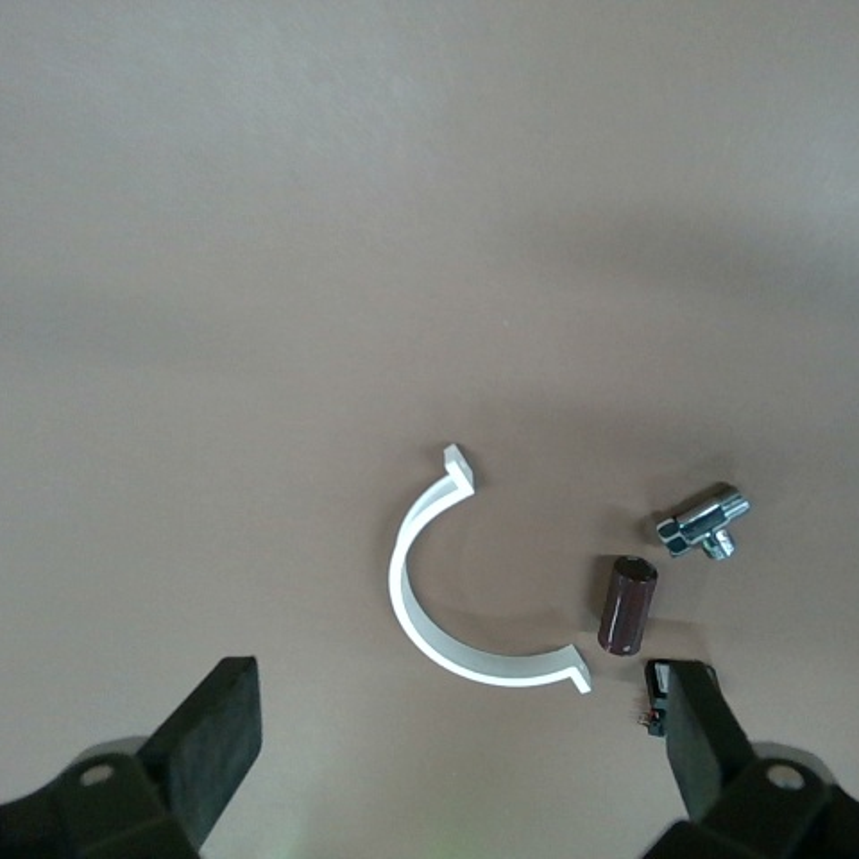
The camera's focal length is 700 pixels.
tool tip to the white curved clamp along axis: 0.310 metres
